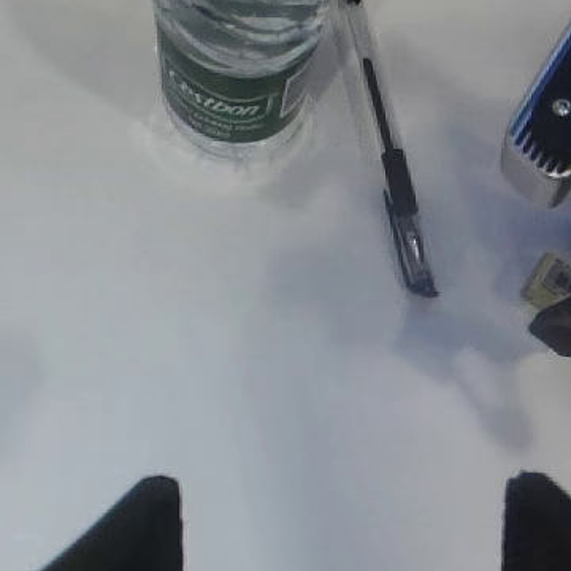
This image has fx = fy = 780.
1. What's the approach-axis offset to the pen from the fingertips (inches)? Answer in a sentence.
Along where the gripper points, the separation between its tips and the pen is 9 inches.
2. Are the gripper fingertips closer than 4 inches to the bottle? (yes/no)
No.
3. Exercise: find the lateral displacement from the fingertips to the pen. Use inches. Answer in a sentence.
With respect to the gripper tips, the lateral displacement of the pen is 1 inch to the right.
